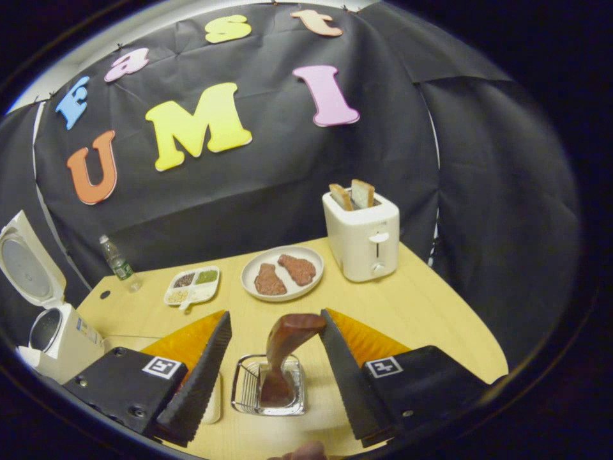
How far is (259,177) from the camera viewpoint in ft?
2.056

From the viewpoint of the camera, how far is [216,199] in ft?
2.029

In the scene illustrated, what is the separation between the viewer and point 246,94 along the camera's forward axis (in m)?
0.521

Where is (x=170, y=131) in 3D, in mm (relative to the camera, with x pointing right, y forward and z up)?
(-443, 505, 391)

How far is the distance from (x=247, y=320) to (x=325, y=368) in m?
0.194

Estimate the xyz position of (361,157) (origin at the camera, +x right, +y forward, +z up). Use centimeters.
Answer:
(20.3, 66.7, 28.8)

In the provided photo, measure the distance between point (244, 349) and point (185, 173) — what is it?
61.0cm

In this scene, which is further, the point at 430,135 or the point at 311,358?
the point at 430,135

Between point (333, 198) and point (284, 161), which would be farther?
point (284, 161)

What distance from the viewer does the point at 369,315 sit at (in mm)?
335

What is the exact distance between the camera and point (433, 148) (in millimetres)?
685

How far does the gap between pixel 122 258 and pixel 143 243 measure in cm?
17.7

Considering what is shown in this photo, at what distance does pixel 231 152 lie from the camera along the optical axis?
58.0 centimetres

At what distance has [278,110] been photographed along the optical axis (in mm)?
563

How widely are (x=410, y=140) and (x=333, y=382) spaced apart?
2.859 ft

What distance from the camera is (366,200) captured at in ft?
1.379

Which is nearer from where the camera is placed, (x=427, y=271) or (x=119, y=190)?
(x=427, y=271)
